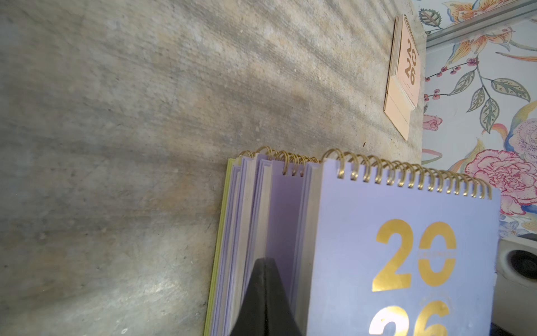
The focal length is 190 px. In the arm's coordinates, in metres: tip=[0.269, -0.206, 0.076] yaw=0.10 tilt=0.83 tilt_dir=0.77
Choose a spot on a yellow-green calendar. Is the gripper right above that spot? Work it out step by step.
Yellow-green calendar: at (223, 233)
Spot straight below the gripper: (231, 247)
Offset right in the image ≈ 0.005 m (measured parallel to the ground, though from here the point appears left of the landing spot)
Offset up in the image ≈ 0.003 m
Image right, in the arm's axes = (cos(yaw), sin(yaw)) = (cos(0.10), sin(0.10)) = (0.995, 0.100)
Image up, in the arm's axes = (-sin(yaw), cos(yaw)) = (-0.100, 0.995)
Move = offset right × image right + offset up × image up = 0.005 × (0.995, 0.100) + 0.003 × (-0.100, 0.995) = (0.005, 0.003) m
Goal = tip + move = (0.269, -0.206) + (0.005, 0.003) = (0.274, -0.203) m
Length of the move = √(0.005² + 0.003²) = 0.006 m
Lined up (within 0.02 m)? 0.006 < 0.02, so yes
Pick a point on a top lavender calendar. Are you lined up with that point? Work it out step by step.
Top lavender calendar: at (406, 247)
Spot straight below the gripper: (231, 247)
Offset right in the image ≈ 0.084 m
Offset up in the image ≈ 0.001 m
Image right, in the arm's axes = (cos(yaw), sin(yaw)) = (cos(0.10), sin(0.10)) = (0.995, 0.100)
Image up, in the arm's axes = (-sin(yaw), cos(yaw)) = (-0.100, 0.995)
Move = offset right × image right + offset up × image up = 0.084 × (0.995, 0.100) + 0.001 × (-0.100, 0.995) = (0.083, 0.009) m
Goal = tip + move = (0.269, -0.206) + (0.083, 0.009) = (0.352, -0.197) m
Length of the move = √(0.083² + 0.009²) = 0.083 m
Lined up (within 0.02 m)? 0.083 ≥ 0.02, so no
